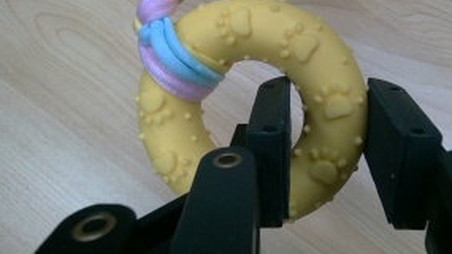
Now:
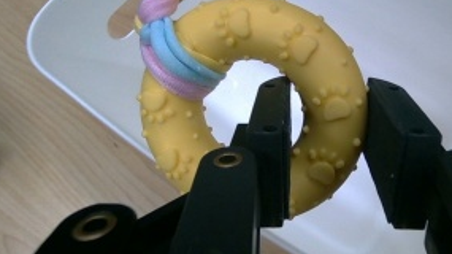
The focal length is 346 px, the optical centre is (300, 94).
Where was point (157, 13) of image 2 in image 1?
moved
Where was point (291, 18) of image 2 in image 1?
moved
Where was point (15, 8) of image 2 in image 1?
out of view
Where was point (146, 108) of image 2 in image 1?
moved
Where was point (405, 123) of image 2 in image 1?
on the gripper
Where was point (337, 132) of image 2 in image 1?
moved
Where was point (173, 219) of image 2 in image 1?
on the gripper
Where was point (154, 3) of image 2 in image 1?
moved
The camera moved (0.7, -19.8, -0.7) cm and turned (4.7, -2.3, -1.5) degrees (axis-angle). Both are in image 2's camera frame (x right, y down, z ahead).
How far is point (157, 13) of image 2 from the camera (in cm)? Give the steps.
In image 1: it moved, so can't triangulate
Estimated depth ≈ 9.6 cm
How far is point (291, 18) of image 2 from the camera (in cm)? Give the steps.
In image 1: it moved, so can't triangulate
Estimated depth ≈ 9.3 cm
